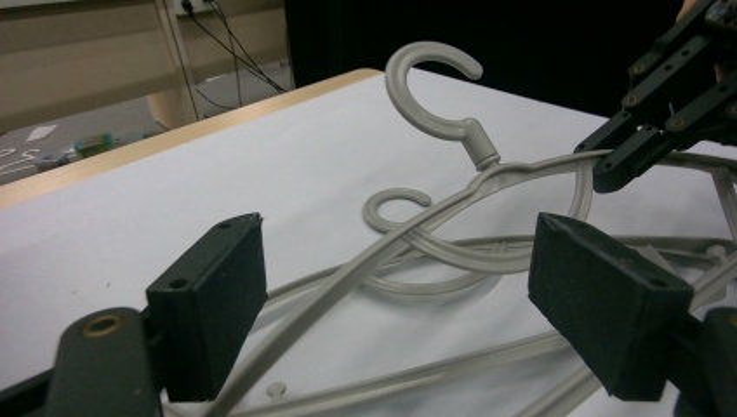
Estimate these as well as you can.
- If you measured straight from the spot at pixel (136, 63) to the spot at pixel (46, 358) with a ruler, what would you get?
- 1.575 metres
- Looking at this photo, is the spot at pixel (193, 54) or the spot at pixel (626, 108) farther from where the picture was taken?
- The spot at pixel (193, 54)
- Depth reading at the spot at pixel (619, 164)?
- 0.204 metres
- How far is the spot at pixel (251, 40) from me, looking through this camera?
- 1.724 metres
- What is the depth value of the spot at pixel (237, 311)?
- 0.082 metres
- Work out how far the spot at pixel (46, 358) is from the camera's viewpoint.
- 0.225 metres
